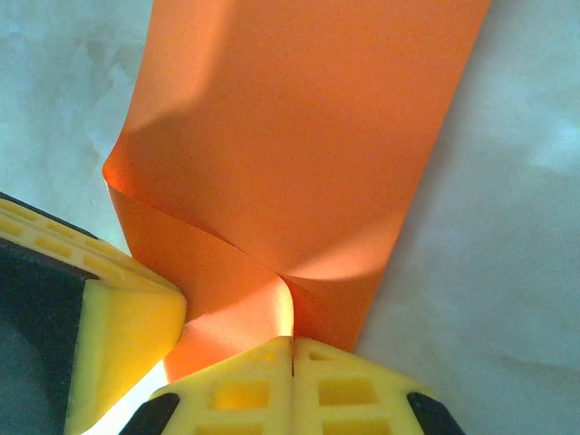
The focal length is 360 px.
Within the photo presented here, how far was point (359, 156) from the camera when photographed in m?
0.09

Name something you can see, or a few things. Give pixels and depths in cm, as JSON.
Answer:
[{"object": "sheet", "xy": [309, 137], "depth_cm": 9.2}]

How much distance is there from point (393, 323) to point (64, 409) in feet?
0.24

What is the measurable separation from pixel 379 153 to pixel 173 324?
74 mm

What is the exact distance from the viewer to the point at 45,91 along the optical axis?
142 mm

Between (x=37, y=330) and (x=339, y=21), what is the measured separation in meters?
0.10

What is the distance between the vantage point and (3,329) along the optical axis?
6.6 centimetres

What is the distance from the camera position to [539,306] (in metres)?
0.07

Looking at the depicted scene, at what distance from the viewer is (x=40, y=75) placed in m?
0.14

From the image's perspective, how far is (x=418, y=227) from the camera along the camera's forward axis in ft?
0.27

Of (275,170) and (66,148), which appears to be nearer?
(275,170)

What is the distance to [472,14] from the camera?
74mm

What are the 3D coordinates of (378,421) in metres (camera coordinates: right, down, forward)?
(0.014, 0.033, 0.057)

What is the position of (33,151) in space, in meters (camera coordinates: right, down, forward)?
(-0.107, -0.029, 0.147)

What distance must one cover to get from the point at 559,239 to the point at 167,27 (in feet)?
0.39

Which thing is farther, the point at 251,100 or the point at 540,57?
the point at 251,100

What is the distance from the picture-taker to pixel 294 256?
94 mm

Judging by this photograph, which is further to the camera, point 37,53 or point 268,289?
point 37,53
